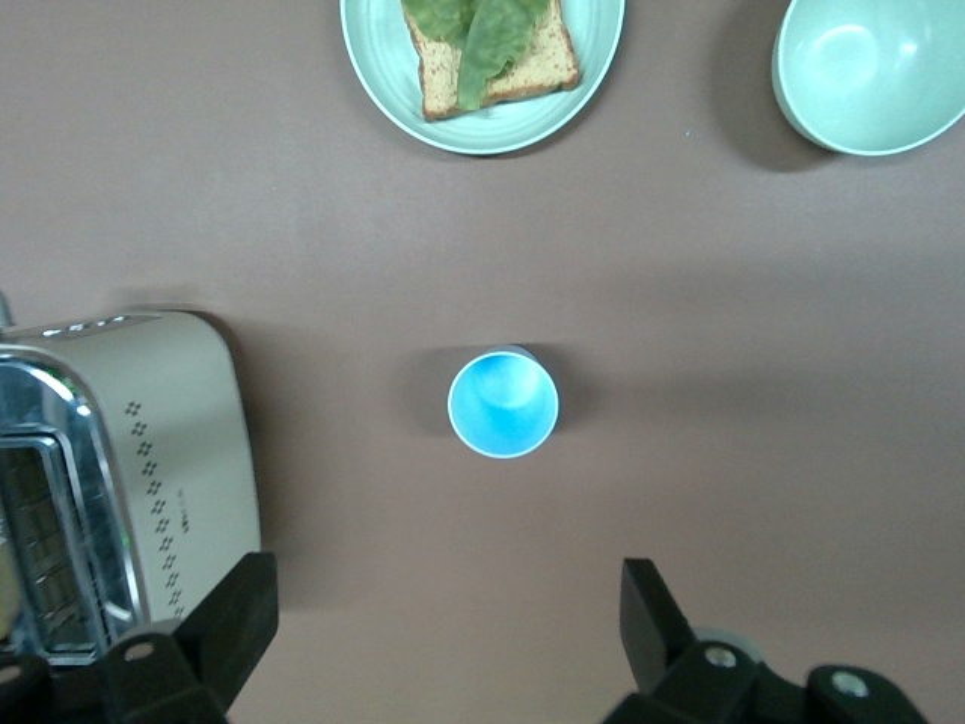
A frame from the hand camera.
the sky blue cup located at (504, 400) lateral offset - 2.4 cm right
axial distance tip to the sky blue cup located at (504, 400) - 32.5 cm
